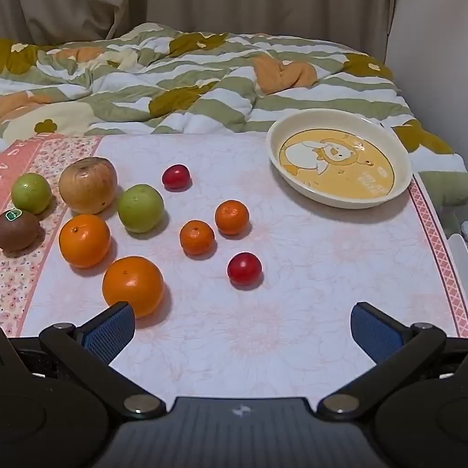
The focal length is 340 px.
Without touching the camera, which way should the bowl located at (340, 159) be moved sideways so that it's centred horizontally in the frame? Left.
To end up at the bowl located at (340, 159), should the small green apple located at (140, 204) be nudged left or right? Right.
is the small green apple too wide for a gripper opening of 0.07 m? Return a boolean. False
